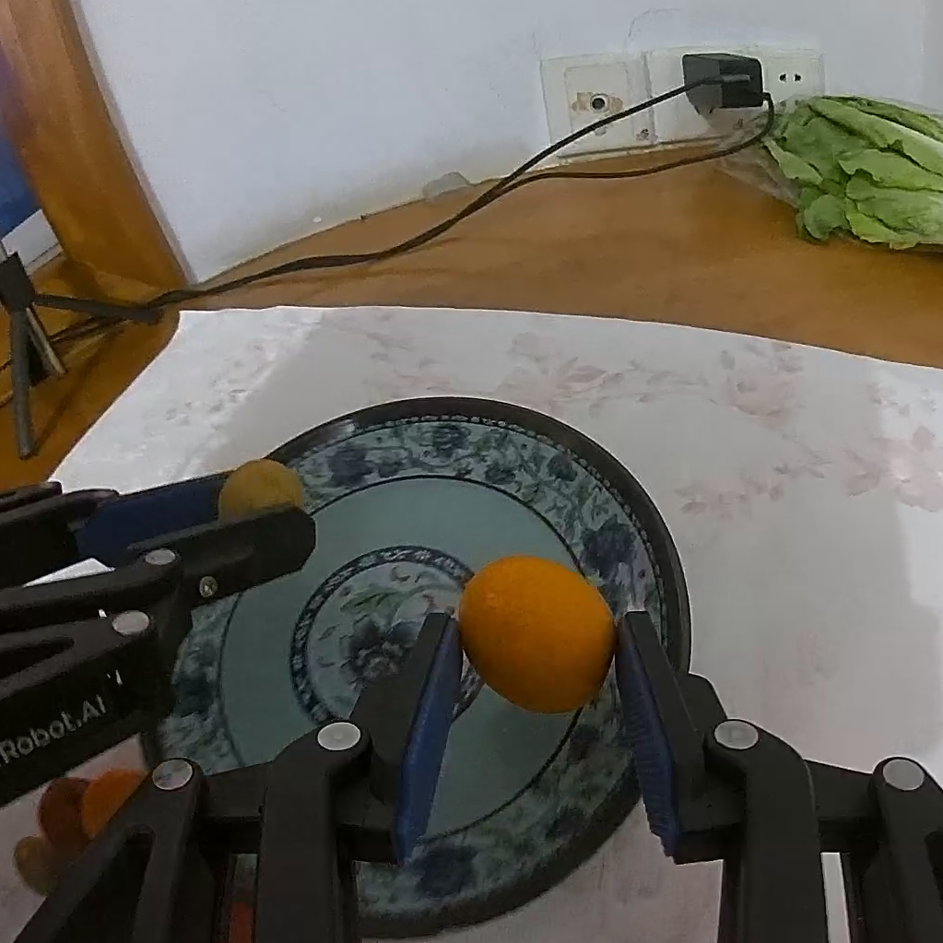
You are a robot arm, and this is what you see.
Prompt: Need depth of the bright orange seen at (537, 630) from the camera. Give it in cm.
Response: 11.0 cm.

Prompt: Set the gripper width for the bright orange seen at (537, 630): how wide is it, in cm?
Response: 3.3 cm.

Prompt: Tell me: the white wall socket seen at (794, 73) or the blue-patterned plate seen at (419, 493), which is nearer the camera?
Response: The blue-patterned plate.

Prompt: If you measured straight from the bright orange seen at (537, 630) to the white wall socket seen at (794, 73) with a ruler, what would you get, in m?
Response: 0.536 m.

